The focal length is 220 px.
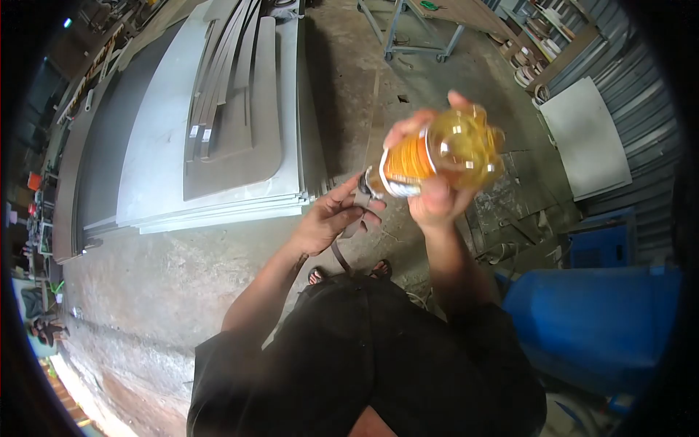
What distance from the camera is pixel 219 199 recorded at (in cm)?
83.6

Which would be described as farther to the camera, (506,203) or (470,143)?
(506,203)

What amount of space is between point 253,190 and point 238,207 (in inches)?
4.01

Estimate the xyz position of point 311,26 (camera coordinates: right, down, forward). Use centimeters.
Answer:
(-39.5, -198.8, 171.7)

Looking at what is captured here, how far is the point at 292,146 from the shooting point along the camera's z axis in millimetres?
885

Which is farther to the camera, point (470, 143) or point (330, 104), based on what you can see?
point (330, 104)

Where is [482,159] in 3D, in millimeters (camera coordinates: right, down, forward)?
(82, -33, 117)

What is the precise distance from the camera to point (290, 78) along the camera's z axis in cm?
94.2

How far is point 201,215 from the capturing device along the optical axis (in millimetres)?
852

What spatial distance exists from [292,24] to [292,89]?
73.6 centimetres

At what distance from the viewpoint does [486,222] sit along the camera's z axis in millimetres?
1488

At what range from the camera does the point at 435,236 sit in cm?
23.1

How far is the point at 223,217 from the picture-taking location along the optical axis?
0.871 metres

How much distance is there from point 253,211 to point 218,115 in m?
0.493

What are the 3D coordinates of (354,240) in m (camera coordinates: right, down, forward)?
(0.037, 0.175, 1.463)

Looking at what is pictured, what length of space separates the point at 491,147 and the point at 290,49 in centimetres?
130.9

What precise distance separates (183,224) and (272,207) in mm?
520

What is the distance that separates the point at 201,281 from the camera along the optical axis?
1.361 m

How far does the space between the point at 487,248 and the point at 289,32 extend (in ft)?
6.706

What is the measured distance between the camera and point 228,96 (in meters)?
0.841
